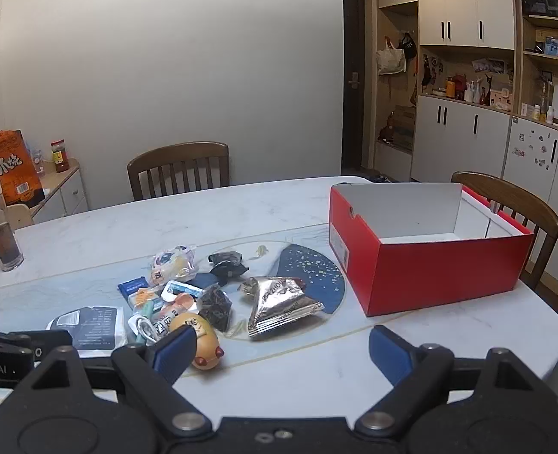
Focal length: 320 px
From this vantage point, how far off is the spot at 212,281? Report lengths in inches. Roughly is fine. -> 19 in
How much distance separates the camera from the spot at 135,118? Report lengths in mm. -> 1244 mm
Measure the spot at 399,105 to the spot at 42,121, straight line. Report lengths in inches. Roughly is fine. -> 118 in
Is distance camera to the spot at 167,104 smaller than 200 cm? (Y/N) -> Y
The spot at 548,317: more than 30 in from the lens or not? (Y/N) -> N
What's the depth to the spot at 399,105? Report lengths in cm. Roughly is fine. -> 291 cm
